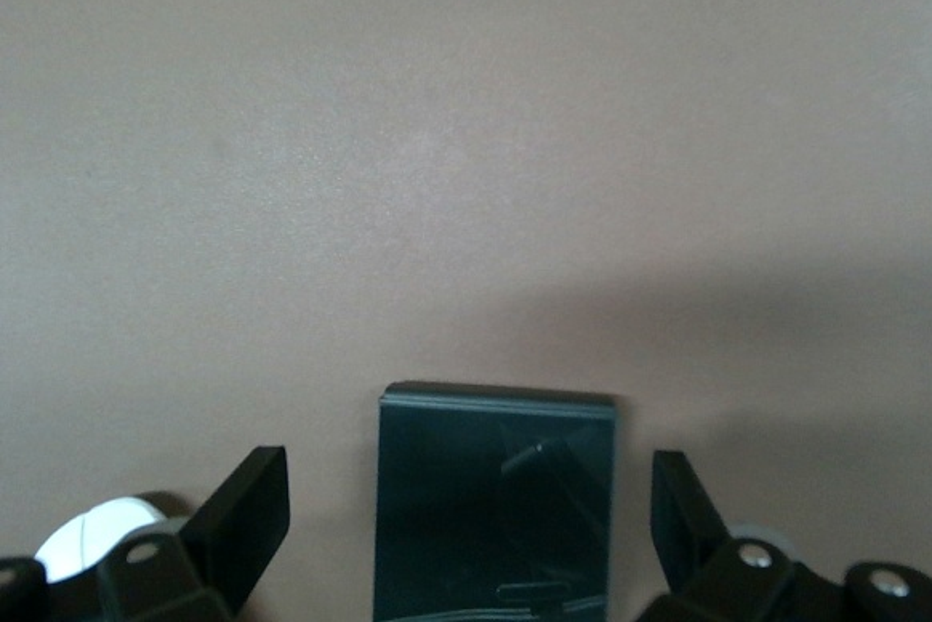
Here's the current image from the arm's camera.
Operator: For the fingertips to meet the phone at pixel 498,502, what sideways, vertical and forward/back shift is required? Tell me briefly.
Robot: About 0.006 meters right, 0.024 meters down and 0.024 meters forward.
